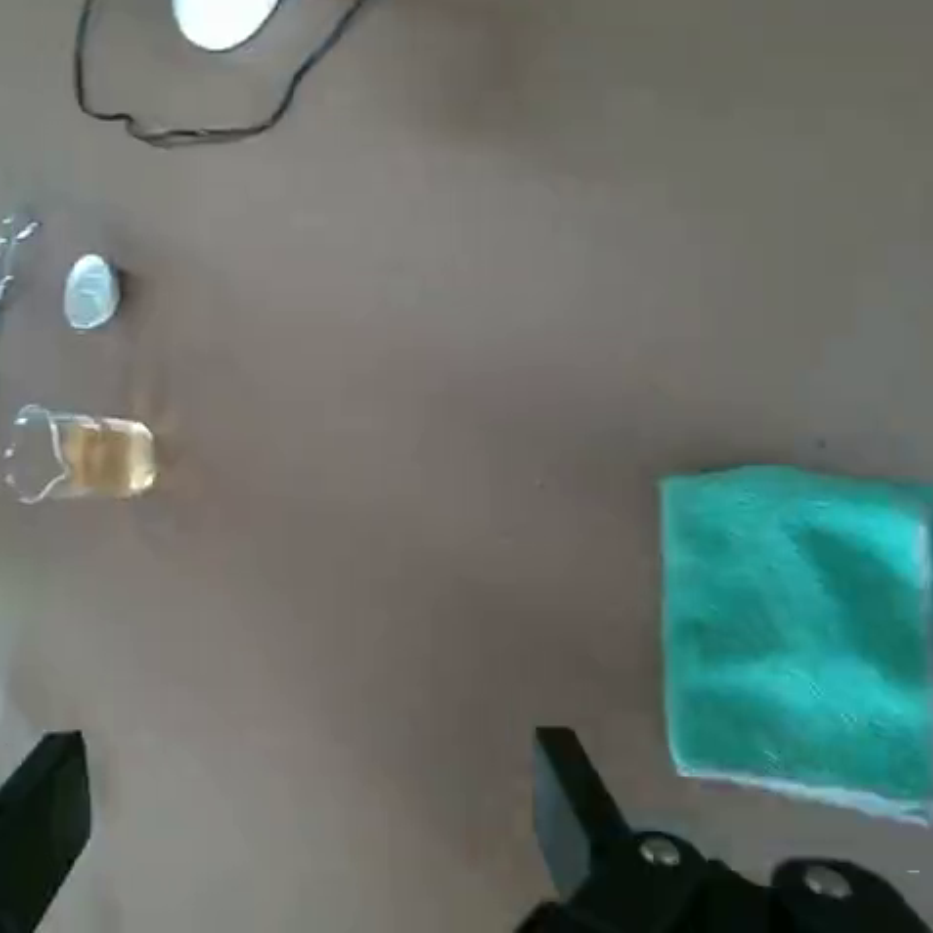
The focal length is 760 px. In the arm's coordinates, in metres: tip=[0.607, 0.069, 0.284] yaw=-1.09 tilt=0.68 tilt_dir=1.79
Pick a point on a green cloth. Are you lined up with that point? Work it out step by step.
Green cloth: pixel (810, 605)
Going straight down, the gripper lands at: (687, 599)
Offset right in the picture ≈ 0.054 m
Offset up in the picture ≈ 0.001 m
Picture right, in the arm's axes = (cos(yaw), sin(yaw)) = (cos(-1.09), sin(-1.09)) = (0.462, -0.887)
Picture up, in the arm's axes = (-sin(yaw), cos(yaw)) = (0.887, 0.462)
Move = offset right × picture right + offset up × picture up = 0.054 × (0.462, -0.887) + 0.001 × (0.887, 0.462) = (0.026, -0.047) m
New position = tip + move = (0.607, 0.069) + (0.026, -0.047) = (0.633, 0.022) m
Distance to move = √(0.026² + (-0.047)²) = 0.054 m
Lined up (within 0.02 m)? 0.054 ≥ 0.02, so no
